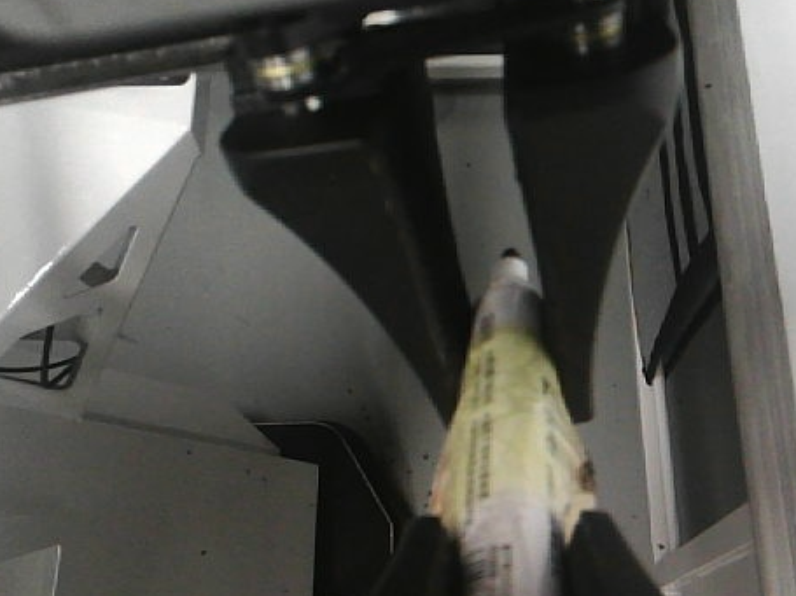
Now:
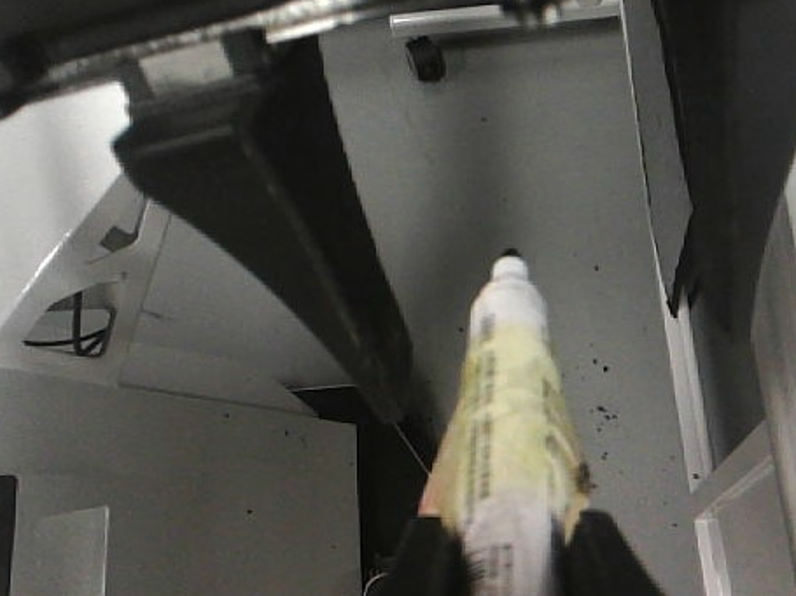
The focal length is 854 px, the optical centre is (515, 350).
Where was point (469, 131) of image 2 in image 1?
[455, 177]
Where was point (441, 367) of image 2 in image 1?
[409, 410]
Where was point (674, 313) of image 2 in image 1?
[649, 382]
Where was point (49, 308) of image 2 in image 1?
[20, 339]
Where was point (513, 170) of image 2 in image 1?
[495, 218]
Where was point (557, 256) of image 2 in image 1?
hidden
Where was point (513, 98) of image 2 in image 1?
[501, 148]
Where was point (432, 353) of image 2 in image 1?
[401, 395]
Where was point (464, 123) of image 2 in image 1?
[450, 168]
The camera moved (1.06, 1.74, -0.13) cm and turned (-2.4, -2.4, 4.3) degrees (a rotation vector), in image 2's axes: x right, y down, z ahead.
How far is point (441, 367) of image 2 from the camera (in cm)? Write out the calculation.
Same point in image 1: (409, 410)
Lens distortion: small
Without the rotation = (409, 410) rotated by (2.4, 2.4, -4.3) degrees = (449, 380)
Shift in y = 380 − 367 = 13 px
Pixels from centre = 380 − 350 = 30 px
Depth = (focal length × move down − pixels from centre × move ahead) / shift = (854 × 1.74 − 30 × (-0.13)) / 13 = (1485.96 − (-3.9)) / 13 = 1489.86 / 13 = 114.6 cm
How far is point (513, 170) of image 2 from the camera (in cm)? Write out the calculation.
Same point in image 1: (495, 218)
Lens distortion: small
Without the rotation = (495, 218) rotated by (2.4, 2.4, -4.3) degrees = (519, 182)
Shift in y = 182 − 170 = 12 px
Pixels from centre = 182 − 350 = -168 px
Depth = (focal length × move down − pixels from centre × move ahead) / shift = (854 × 1.74 − (-168) × (-0.13)) / 12 = (1485.96 − 21.84) / 12 = 1464.12 / 12 = 122.0 cm
